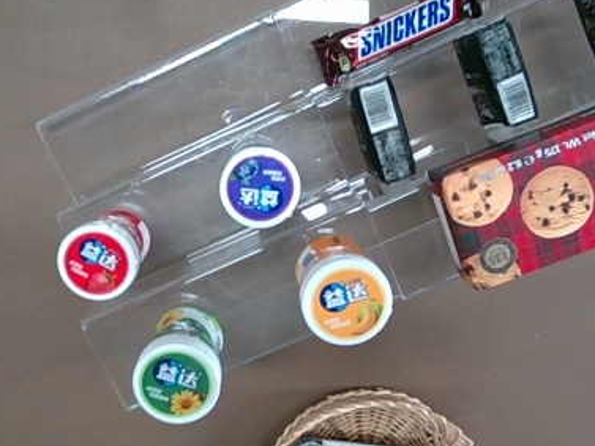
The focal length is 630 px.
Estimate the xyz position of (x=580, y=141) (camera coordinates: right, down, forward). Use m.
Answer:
(0.177, -0.051, 0.414)

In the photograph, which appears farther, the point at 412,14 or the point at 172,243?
the point at 172,243

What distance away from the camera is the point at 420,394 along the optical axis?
0.621m

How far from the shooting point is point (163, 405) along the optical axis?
0.387 meters

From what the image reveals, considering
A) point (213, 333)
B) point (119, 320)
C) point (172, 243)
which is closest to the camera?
point (213, 333)

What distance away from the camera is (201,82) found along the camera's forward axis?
0.561 meters

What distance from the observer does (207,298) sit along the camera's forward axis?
1.672ft

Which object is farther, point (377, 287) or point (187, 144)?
point (187, 144)

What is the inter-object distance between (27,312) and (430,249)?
0.379m

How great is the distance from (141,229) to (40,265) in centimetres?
15.4

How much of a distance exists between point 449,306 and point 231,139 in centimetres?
26.1

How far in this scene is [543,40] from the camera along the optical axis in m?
0.578

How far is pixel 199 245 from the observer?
0.579m

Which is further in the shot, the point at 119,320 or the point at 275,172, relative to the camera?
the point at 119,320

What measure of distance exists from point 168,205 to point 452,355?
31.1cm

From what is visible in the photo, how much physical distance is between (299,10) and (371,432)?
402 millimetres

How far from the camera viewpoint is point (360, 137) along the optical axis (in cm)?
47.7

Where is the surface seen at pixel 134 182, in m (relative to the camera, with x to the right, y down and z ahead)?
(-0.148, -0.037, 0.564)

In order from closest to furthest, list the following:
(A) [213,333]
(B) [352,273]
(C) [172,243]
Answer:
(B) [352,273] < (A) [213,333] < (C) [172,243]

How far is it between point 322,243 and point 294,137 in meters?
0.163

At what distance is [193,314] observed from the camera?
1.532 feet

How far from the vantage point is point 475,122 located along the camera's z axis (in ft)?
1.894

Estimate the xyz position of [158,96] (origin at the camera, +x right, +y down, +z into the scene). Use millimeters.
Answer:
(-124, -112, 559)
